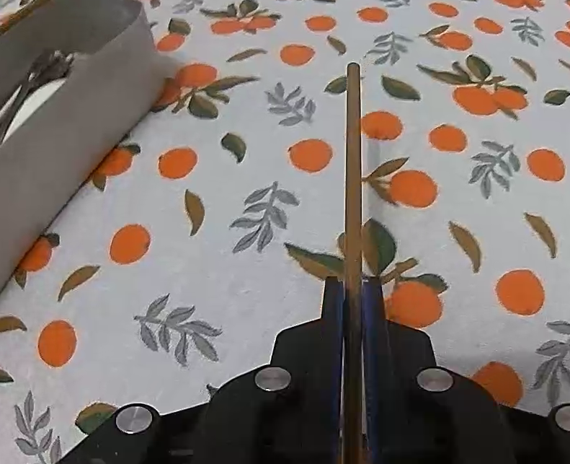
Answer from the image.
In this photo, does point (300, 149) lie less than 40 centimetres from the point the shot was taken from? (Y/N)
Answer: Y
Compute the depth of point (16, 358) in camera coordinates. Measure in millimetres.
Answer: 170 millimetres
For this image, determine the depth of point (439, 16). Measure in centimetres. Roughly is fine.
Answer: 27 centimetres
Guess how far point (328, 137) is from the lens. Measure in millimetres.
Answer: 218 millimetres
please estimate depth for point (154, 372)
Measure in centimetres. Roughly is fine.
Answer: 16 centimetres
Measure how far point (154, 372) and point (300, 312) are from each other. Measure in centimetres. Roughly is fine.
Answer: 6 centimetres
